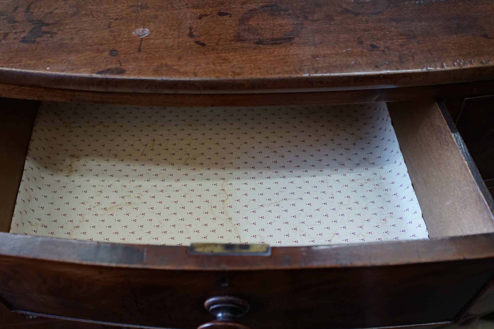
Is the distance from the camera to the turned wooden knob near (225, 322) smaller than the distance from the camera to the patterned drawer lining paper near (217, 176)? Yes.
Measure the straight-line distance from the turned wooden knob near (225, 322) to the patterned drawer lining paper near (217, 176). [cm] About 20.5 cm.
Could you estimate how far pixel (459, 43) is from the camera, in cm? About 58.6 cm.
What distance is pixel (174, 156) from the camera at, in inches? About 28.7 in.
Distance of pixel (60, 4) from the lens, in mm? About 642 mm.
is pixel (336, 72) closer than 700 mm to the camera Yes.
